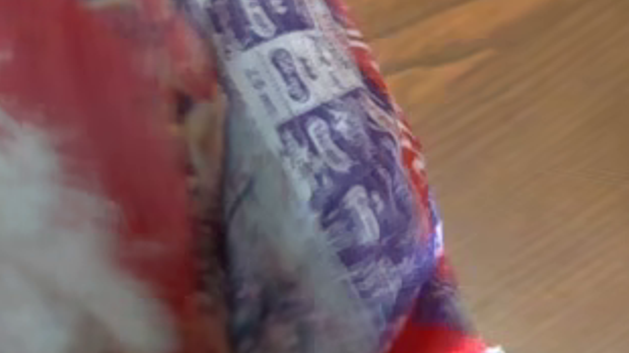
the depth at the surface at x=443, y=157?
The surface at x=443, y=157 appears at a camera distance of 26.3 centimetres.
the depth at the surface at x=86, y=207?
The surface at x=86, y=207 appears at a camera distance of 9.0 centimetres.
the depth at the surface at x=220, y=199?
The surface at x=220, y=199 appears at a camera distance of 8.8 centimetres.
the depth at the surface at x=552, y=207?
The surface at x=552, y=207 appears at a camera distance of 27.8 centimetres.
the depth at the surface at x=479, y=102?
The surface at x=479, y=102 appears at a camera distance of 26.5 centimetres.
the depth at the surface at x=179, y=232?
The surface at x=179, y=232 appears at a camera distance of 8.8 centimetres.
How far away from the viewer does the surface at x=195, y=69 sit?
The surface at x=195, y=69 sits 8.9 centimetres from the camera.
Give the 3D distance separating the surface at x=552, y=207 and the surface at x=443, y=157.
The 3D distance between the surface at x=552, y=207 and the surface at x=443, y=157 comes to 5.3 centimetres.
